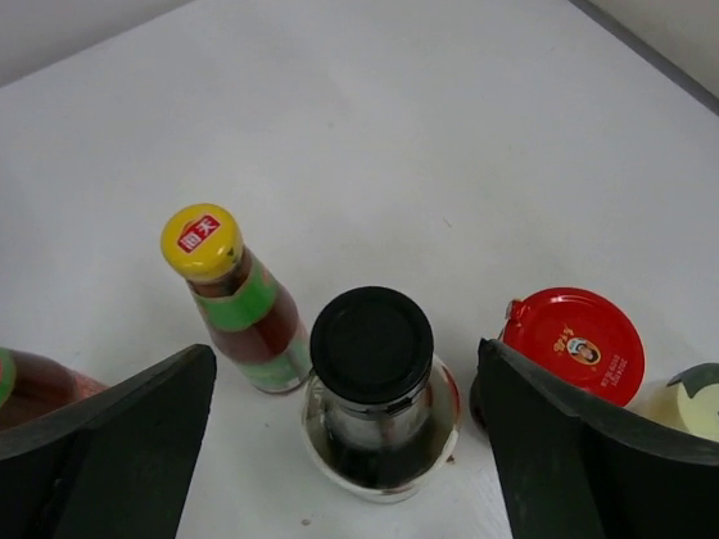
Please report the distance between the lens and the point at column 602, row 504.
Approximately 2.8 inches.
What is the depth value of the red-lidded jar at column 573, row 345?
Its depth is about 9.2 inches.
Say whether the point at column 593, row 125 sits closer to the lens than the point at column 399, row 504 does. (yes/no)
no
Range to the point at column 141, row 534?
Roughly 4.0 inches.
Can you tell me which is farther away, the point at column 412, row 501 or the point at column 147, row 72?
The point at column 147, row 72 is deeper.
Does the point at column 190, row 34 sit beyond the 43 inches mark from the camera? (yes/no)
no
Between the point at column 593, row 125 and the red-lidded jar at column 573, row 345, how far is it?
It's about 12.0 inches.
